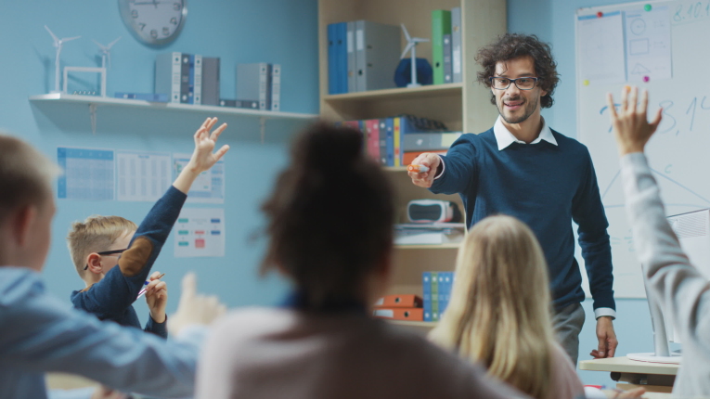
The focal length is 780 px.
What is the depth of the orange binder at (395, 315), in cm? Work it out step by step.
Edge pixels: (374, 313), (423, 313)
Actual span ≈ 27.7 cm
Apparent span = 423 - 374 = 49 px
Depth = focal length * actual span / apparent span = 780 * 27.7 / 49 = 440.9 cm
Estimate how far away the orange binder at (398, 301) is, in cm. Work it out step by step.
Edge pixels: (375, 303), (422, 303)
Actual span ≈ 26.6 cm
Apparent span = 422 - 375 = 47 px
Depth = focal length * actual span / apparent span = 780 * 26.6 / 47 = 441.4 cm
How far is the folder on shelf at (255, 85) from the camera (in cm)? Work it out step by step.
Edge pixels: (261, 62), (261, 109)
Actual span ≈ 26.1 cm
Apparent span = 109 - 62 = 47 px
Depth = focal length * actual span / apparent span = 780 * 26.1 / 47 = 433.1 cm
